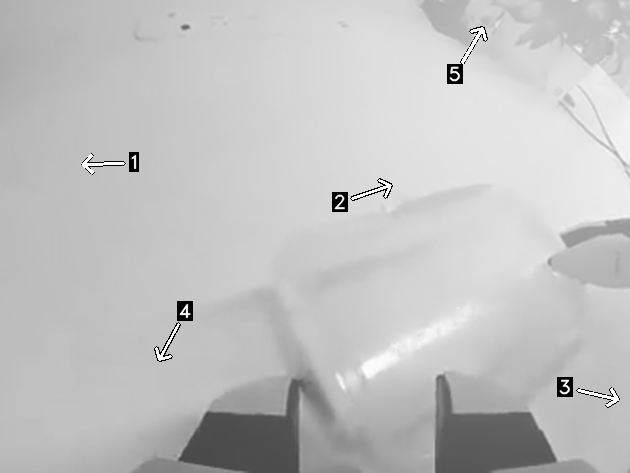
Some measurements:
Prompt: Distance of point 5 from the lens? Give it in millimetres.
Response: about 571 mm

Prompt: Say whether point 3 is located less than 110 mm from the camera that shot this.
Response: no

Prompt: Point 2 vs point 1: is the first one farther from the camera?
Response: yes

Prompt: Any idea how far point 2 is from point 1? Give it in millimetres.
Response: about 230 mm

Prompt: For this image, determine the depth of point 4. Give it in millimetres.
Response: about 167 mm

